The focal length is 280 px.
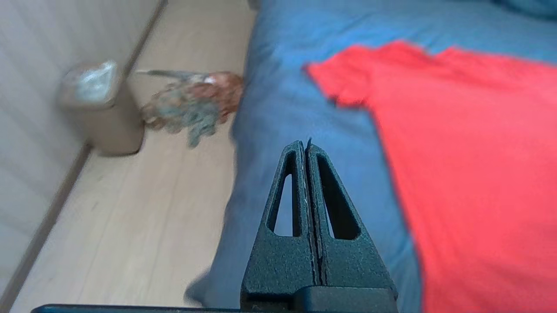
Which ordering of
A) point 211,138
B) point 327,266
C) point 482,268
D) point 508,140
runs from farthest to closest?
point 211,138, point 508,140, point 482,268, point 327,266

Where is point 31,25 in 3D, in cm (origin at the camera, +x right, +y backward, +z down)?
(-66.5, -75.8, -36.3)

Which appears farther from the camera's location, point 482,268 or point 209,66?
point 209,66

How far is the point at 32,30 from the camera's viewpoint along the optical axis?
2.505 ft

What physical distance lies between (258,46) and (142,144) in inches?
26.92

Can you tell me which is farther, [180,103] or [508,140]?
[180,103]

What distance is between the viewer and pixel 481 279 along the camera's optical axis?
0.384 m

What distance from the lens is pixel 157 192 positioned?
100.3 cm

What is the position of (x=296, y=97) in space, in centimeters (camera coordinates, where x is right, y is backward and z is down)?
(3.4, -54.3, -12.0)

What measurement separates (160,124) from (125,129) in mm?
178

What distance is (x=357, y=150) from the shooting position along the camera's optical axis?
0.488 metres

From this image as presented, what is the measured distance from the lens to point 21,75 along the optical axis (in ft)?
2.464

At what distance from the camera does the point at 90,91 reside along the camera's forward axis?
0.858 meters

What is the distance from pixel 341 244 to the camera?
79 millimetres

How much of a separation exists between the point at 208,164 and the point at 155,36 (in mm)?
795

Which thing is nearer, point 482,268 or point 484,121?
point 482,268

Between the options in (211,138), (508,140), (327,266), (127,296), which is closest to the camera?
(327,266)

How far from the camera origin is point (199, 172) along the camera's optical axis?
1.063 m

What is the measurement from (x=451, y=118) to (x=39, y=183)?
1127 millimetres

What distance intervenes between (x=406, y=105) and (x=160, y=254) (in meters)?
0.821

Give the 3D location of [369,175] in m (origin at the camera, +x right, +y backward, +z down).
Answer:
(0.149, -0.462, 0.025)

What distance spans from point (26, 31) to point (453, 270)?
1.092m

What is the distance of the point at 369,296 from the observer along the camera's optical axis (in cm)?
6.3
